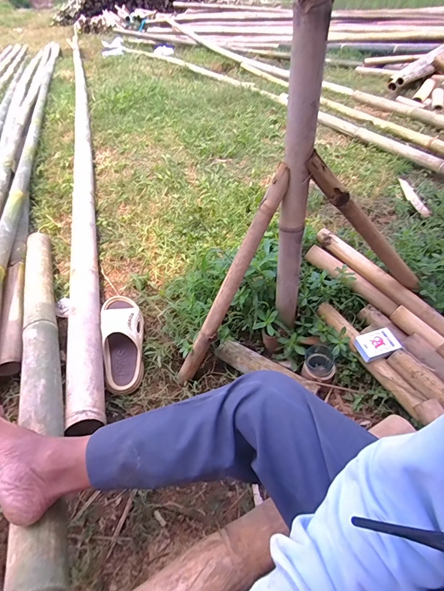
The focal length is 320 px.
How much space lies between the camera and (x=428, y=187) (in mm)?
1227

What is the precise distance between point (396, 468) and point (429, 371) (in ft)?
1.681

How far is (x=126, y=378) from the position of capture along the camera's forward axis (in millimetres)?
858

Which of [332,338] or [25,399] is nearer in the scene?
[25,399]

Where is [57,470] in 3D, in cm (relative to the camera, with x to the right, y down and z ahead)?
(-24.4, 26.0, 51.9)

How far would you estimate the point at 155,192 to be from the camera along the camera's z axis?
4.440 ft

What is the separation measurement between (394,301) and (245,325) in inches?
16.70

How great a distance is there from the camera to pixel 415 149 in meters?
1.351

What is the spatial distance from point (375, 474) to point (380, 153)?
1.525m

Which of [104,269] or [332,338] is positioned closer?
[332,338]

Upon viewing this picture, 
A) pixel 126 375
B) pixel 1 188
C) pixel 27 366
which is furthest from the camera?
pixel 1 188

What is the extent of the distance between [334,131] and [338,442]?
1.707 meters

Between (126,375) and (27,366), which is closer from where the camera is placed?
(27,366)

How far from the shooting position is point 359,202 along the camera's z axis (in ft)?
4.037

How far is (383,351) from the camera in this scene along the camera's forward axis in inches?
30.81

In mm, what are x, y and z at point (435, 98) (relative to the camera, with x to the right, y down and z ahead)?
(1211, -1118, 1697)

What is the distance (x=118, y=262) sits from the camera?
1.099m

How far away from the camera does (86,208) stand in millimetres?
1243

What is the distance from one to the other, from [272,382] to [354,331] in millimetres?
451

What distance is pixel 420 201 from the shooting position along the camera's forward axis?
1.161 meters

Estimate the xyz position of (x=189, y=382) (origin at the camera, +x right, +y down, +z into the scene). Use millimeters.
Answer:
(-81, 220, 854)

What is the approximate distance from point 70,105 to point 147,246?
5.726 feet

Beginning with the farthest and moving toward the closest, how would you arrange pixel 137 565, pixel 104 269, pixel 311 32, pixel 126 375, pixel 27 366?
pixel 104 269 → pixel 126 375 → pixel 27 366 → pixel 137 565 → pixel 311 32
